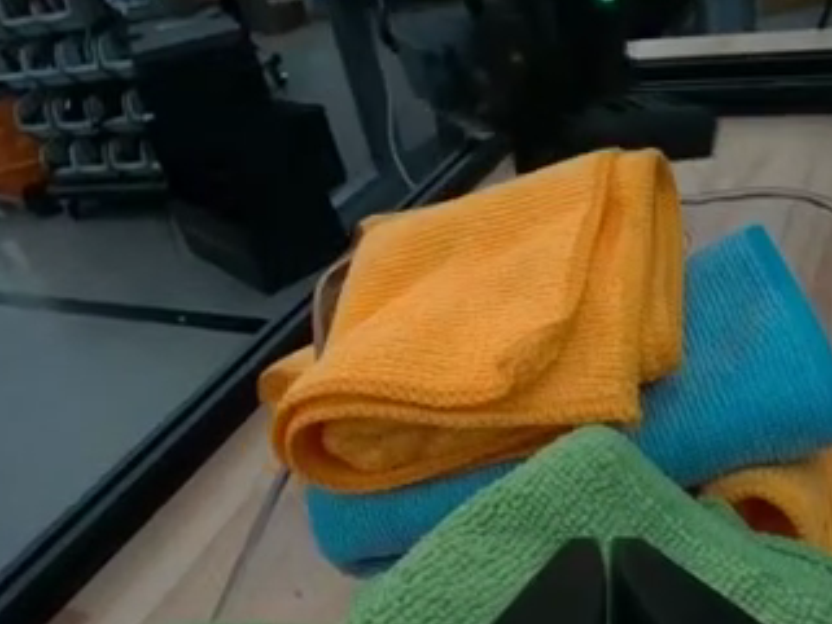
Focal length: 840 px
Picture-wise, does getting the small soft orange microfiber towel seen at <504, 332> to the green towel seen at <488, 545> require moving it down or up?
down
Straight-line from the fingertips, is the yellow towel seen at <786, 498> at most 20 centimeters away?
yes
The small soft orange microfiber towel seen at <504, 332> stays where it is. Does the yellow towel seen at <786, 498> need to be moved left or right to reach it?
left
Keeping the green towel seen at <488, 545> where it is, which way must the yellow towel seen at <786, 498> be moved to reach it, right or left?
left
